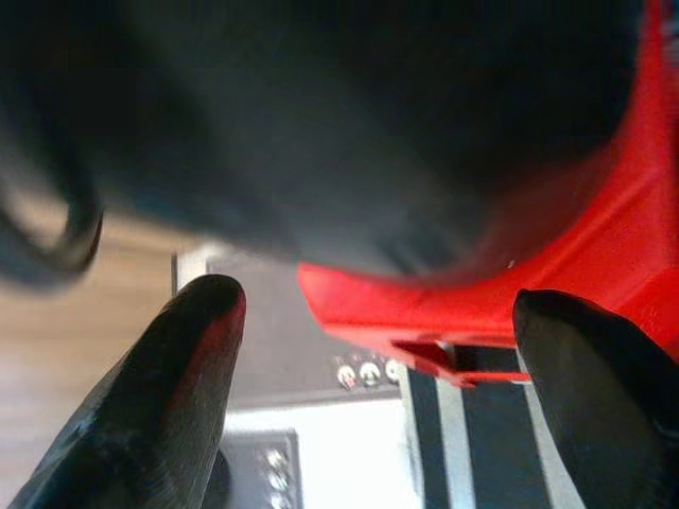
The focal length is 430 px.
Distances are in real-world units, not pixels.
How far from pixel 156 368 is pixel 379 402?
0.78 metres

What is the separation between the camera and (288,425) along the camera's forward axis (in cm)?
88.7

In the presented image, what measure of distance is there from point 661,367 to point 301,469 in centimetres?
90.5

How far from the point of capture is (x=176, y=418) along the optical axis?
62mm

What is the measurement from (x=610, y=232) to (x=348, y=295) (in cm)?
17.7

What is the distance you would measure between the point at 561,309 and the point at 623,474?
0.095 feet

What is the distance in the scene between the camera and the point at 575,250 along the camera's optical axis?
25.4cm

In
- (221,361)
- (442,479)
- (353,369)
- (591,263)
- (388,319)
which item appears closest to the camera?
(221,361)

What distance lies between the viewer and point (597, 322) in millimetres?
75

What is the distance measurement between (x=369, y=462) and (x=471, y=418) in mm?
254

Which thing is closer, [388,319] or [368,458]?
[388,319]

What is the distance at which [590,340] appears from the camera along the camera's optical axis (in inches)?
2.83

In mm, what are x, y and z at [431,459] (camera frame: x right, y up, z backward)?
(138, -318, -660)

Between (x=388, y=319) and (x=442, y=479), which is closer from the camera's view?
(x=388, y=319)

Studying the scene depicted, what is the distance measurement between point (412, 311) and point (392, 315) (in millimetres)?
17

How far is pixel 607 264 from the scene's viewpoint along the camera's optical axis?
0.816 ft

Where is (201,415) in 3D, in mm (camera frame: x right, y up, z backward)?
(-24, -28, -73)

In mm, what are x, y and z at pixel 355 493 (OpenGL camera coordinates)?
(27, -443, -789)

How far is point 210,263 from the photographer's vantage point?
105.1cm

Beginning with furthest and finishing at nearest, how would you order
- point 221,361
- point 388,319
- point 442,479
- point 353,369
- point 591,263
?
point 353,369
point 442,479
point 388,319
point 591,263
point 221,361

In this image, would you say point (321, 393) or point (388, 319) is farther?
point (321, 393)

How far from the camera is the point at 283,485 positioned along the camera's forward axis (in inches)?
34.42

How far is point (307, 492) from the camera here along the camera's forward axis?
84.3 centimetres
